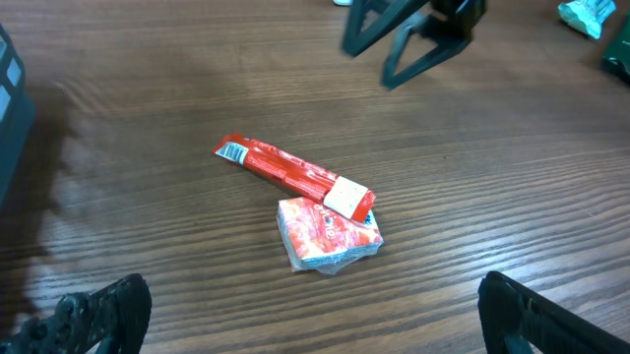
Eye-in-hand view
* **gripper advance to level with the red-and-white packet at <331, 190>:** 5.9 in
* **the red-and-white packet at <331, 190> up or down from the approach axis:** Down
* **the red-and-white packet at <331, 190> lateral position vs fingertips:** Right by 0.5 in
